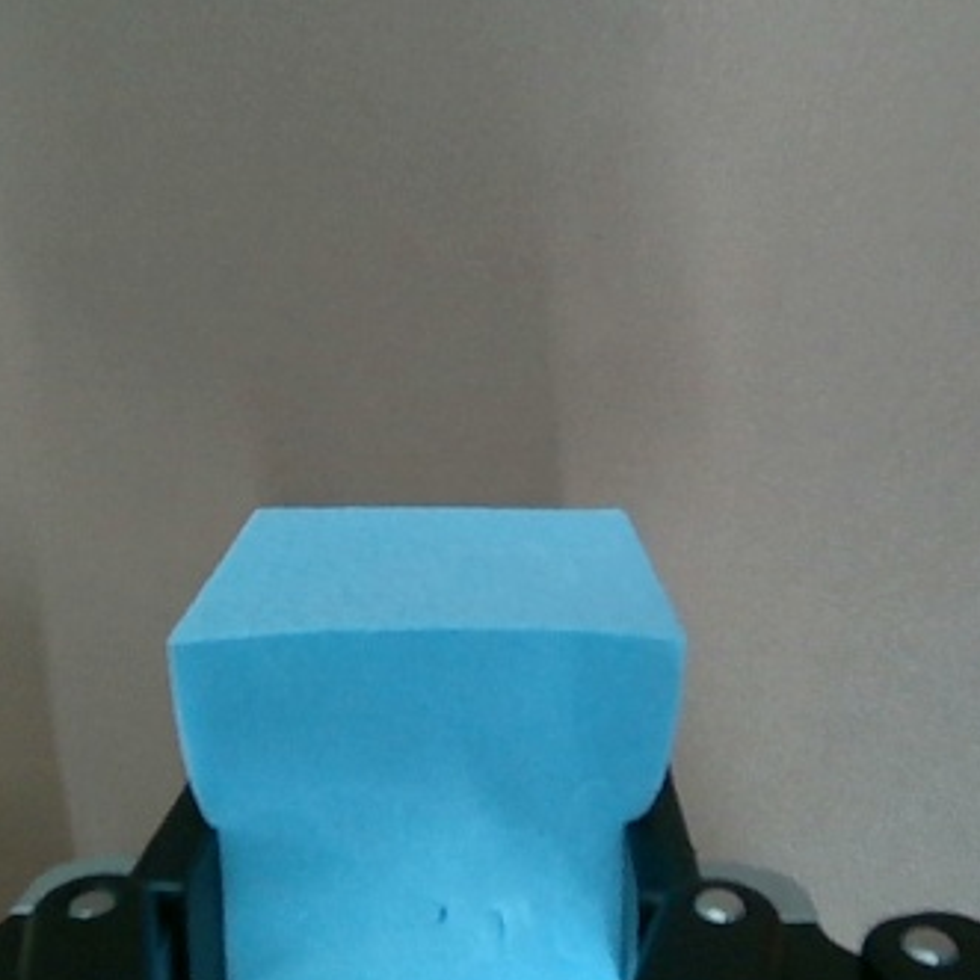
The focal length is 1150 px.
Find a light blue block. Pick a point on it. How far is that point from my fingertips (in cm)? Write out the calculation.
Where the fingertips would meet: at (434, 849), depth ≈ 16.4 cm
Light blue block: at (427, 700), depth ≈ 12.8 cm
Forward = object depth - fingertip depth = 12.8 - 16.4 = -3.6 cm
Right of the fingertips ≈ 0.2 cm
Down from the fingertips ≈ -3.0 cm
Distance = sqrt(forward^2 + right^2 + down^2) = sqrt((-3.6)^2 + 0.2^2 + (-3.0)^2) = 4.7 cm
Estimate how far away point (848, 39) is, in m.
0.236
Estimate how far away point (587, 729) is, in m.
0.130
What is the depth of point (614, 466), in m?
0.248
